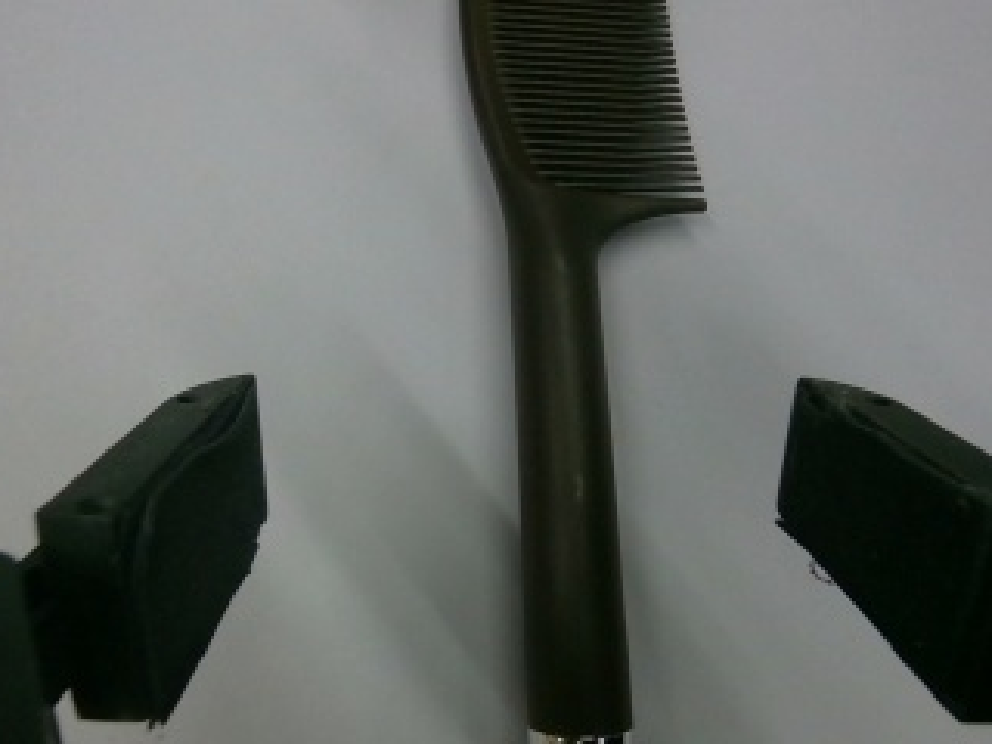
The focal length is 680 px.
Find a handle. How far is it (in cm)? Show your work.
Location: (581, 689)
Opposite edges: (520, 480), (610, 476)
Apparent size = √((610 - 520)² + (480 - 476)²) = 90 px
Real size ≈ 1.7 cm
Depth = focal length × real size / apparent size = 680 × 1.7 / 90 = 12.8 cm
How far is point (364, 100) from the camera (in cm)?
16.1
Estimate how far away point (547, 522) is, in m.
0.127
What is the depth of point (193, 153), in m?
0.158
